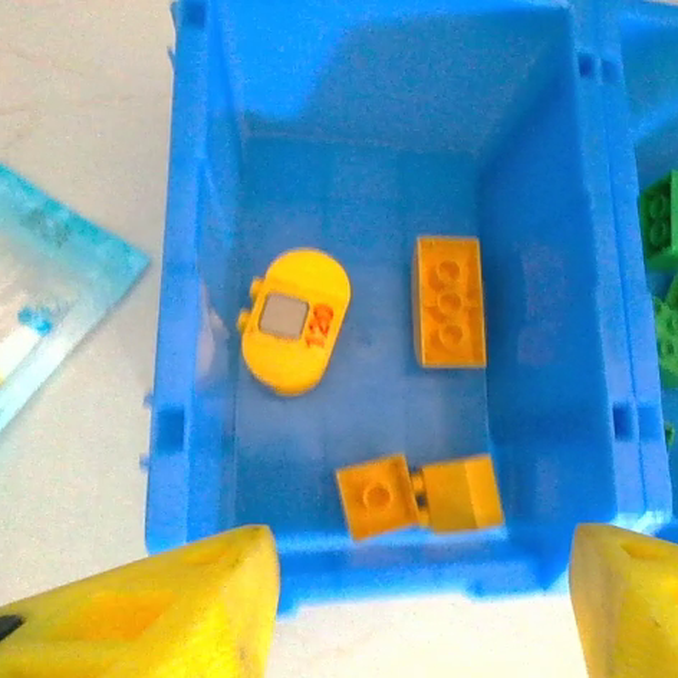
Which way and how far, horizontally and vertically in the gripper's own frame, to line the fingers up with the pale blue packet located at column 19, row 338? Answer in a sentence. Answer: The in-plane displacement from the gripper axis to the pale blue packet located at column 19, row 338 amounts to 6.9 in to the left and 1.2 in down.
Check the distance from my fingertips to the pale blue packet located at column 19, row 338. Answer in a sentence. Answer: The distance separating the pale blue packet located at column 19, row 338 from the fingertips is 9.2 in.
